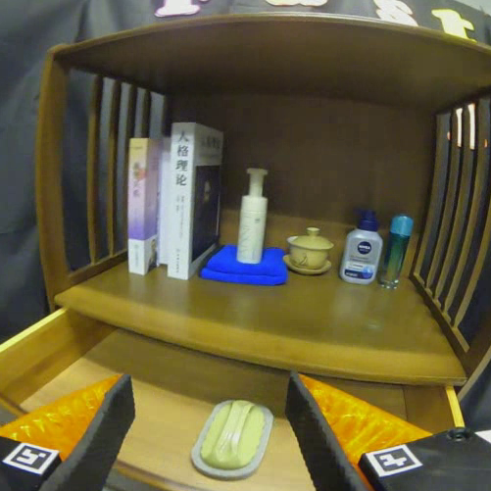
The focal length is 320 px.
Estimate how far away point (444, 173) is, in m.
0.454
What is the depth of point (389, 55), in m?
0.254
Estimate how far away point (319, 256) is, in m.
0.525
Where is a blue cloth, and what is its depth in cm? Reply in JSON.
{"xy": [222, 269], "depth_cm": 49.8}
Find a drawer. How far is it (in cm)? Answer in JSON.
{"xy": [70, 350], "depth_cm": 40.3}
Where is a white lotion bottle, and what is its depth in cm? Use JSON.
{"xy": [253, 213], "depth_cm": 52.7}
